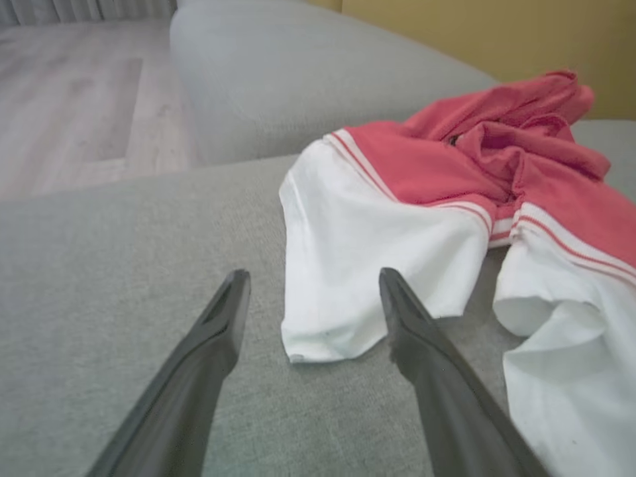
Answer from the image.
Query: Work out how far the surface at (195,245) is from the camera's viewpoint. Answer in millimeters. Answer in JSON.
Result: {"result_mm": 193}
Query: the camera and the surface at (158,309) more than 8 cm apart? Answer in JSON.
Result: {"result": true}
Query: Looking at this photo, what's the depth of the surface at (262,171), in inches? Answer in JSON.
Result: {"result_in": 10.8}
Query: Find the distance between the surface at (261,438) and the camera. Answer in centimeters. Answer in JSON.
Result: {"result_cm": 11.4}
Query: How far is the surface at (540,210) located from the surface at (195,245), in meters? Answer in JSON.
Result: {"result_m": 0.192}
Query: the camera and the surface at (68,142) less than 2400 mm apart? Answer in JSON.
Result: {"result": true}
